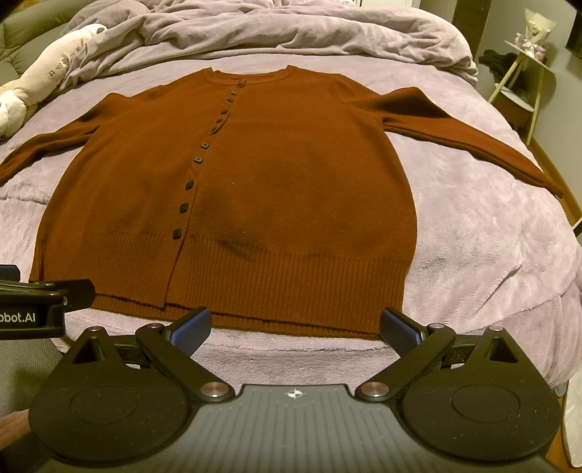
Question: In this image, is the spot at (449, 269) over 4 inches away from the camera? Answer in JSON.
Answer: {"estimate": true}

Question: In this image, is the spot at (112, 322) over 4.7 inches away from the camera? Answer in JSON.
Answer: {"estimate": true}

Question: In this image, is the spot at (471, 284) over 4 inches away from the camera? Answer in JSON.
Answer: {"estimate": true}

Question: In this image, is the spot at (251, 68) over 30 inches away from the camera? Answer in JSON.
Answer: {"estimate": false}

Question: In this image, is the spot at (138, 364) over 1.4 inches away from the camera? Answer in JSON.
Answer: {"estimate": true}

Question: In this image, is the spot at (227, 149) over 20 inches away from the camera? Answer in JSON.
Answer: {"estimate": false}

